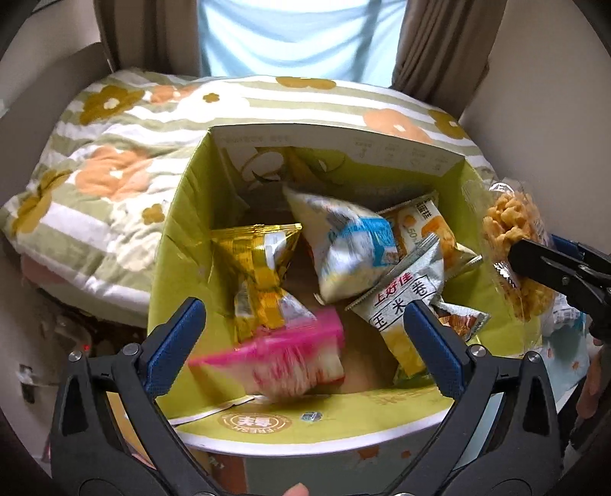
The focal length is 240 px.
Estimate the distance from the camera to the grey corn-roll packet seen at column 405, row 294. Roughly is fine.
18 cm.

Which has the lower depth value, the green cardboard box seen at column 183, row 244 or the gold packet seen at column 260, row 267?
The green cardboard box.

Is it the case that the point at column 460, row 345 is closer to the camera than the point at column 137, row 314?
Yes.

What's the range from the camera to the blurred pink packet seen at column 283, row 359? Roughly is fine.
15 cm.

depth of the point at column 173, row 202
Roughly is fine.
15 cm.

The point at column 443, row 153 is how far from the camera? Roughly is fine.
23 cm.

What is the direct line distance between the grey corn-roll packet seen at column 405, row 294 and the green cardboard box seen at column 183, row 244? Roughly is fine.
18 cm.

